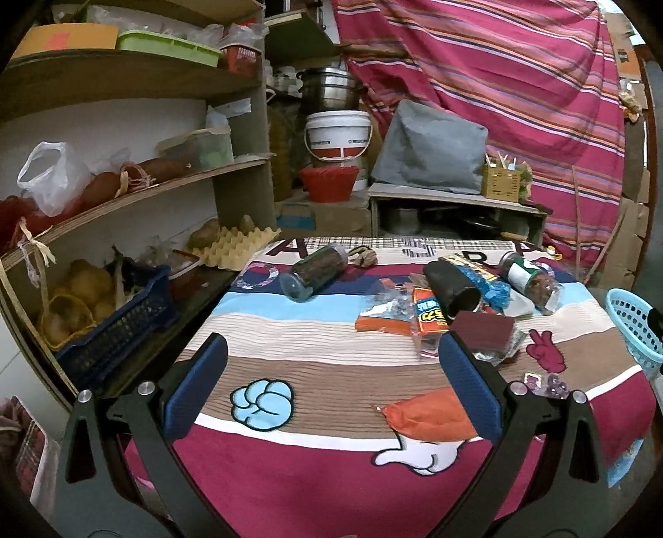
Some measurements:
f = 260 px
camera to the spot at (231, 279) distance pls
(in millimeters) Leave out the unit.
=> 678
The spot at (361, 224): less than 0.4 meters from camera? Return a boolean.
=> false
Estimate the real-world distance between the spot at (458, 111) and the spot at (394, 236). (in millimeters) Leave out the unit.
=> 737
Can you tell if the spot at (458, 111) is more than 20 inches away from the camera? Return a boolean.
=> true
